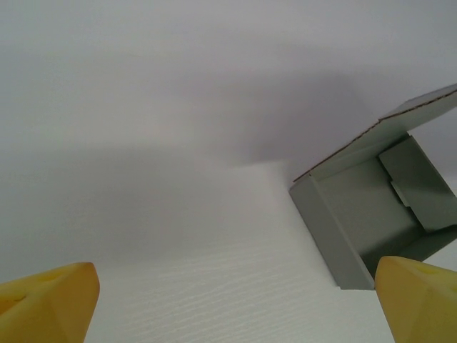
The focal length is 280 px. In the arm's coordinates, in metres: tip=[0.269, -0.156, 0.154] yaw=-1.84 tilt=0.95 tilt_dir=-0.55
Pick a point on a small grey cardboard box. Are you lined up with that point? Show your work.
Small grey cardboard box: pixel (375, 200)
Spot straight below the gripper: (166, 290)
Offset right in the image ~ 0.215 m
Offset up in the image ~ 0.094 m
Image right, in the arm's axes = (cos(yaw), sin(yaw)) = (cos(-1.84), sin(-1.84)) = (-0.266, -0.964)
Image up, in the arm's axes = (-sin(yaw), cos(yaw)) = (0.964, -0.266)
Move = offset right * image right + offset up * image up = 0.215 * (-0.266, -0.964) + 0.094 * (0.964, -0.266) = (0.033, -0.232) m
Target = tip + move = (0.269, -0.156) + (0.033, -0.232) = (0.302, -0.388) m
Distance to move = sqrt(0.033**2 + (-0.232)**2) = 0.234 m
Lined up (within 0.02 m)? 0.234 >= 0.02, so no
